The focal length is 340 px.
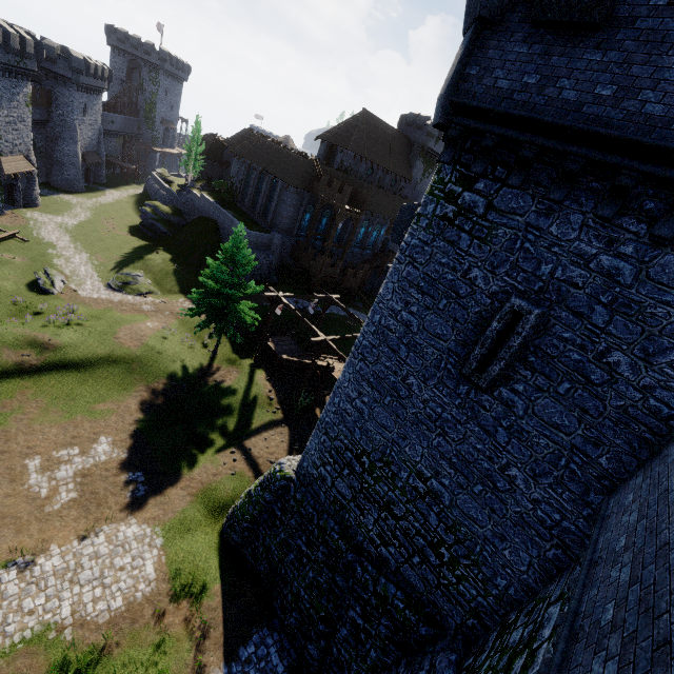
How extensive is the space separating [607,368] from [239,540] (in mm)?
16134

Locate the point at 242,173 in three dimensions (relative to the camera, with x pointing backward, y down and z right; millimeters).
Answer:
(-45562, -22141, -12743)

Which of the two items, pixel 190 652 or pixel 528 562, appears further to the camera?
pixel 190 652

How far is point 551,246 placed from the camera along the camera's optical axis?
7.54 metres

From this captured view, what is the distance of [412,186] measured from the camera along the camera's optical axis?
5678 cm

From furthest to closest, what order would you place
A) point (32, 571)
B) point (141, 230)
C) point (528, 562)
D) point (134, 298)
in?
point (141, 230) → point (134, 298) → point (32, 571) → point (528, 562)

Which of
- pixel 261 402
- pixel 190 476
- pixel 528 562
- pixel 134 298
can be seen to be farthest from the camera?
pixel 134 298

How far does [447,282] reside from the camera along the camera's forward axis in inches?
366

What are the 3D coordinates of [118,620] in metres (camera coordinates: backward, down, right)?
(-12.53, 10.55, -8.13)

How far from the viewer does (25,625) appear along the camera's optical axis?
11.6 m

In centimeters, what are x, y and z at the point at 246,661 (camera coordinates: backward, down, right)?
(-1258, 1213, -336)

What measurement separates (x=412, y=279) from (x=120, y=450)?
18.6m

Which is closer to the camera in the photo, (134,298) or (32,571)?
(32,571)

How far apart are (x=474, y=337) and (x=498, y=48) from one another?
662 cm

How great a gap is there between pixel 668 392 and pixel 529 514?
161 inches

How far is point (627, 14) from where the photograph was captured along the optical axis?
6082 mm

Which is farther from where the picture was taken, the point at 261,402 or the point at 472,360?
the point at 261,402

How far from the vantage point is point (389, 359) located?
35.5 ft

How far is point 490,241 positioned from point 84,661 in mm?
18233

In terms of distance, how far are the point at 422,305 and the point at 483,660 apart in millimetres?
8614

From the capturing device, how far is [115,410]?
21031 millimetres

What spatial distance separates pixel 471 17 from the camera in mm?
7961

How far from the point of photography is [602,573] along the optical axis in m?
4.45
